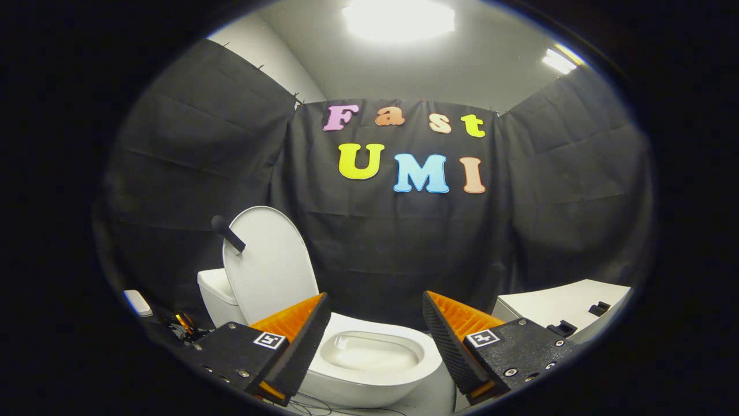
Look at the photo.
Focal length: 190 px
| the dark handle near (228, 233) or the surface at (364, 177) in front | dark handle near (228, 233) |
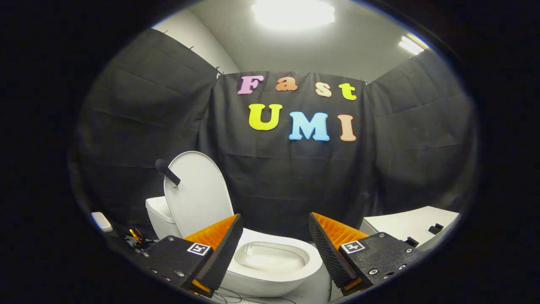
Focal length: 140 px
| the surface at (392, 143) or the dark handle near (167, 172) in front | dark handle near (167, 172) |
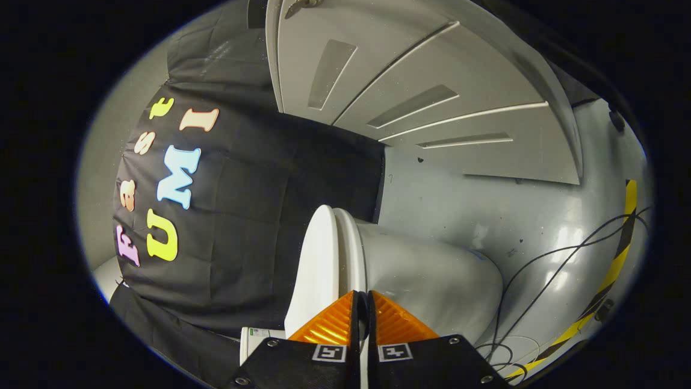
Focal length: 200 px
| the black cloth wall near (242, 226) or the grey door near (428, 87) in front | grey door |
